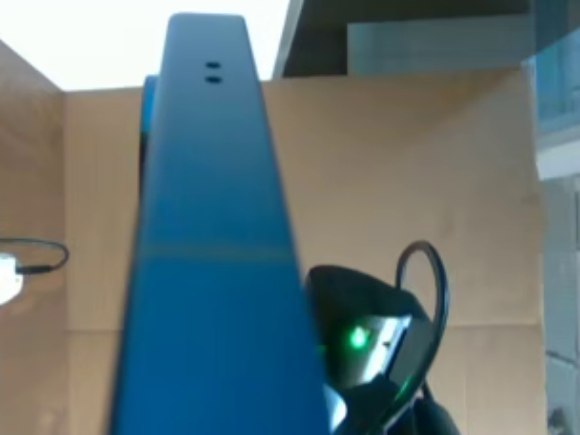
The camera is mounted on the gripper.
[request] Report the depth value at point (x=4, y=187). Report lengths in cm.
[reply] around 73.3 centimetres
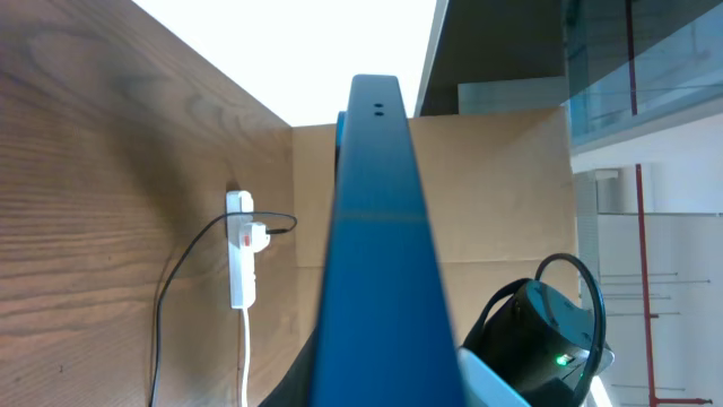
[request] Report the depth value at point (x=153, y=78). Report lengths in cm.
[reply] around 44.5 centimetres
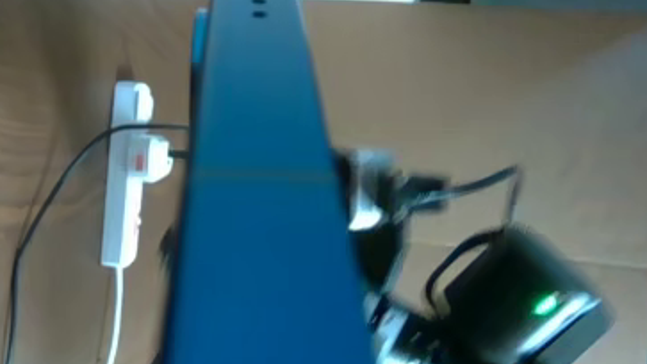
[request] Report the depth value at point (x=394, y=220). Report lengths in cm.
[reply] around 32.1 centimetres
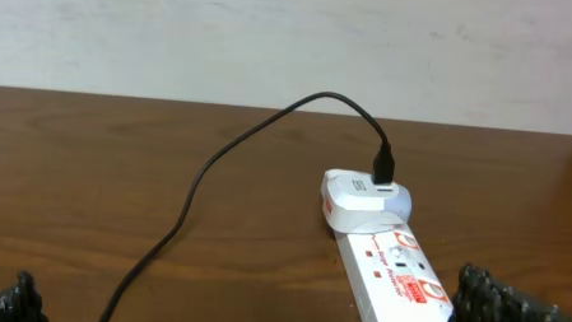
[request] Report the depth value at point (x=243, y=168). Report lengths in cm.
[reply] around 46.8 centimetres
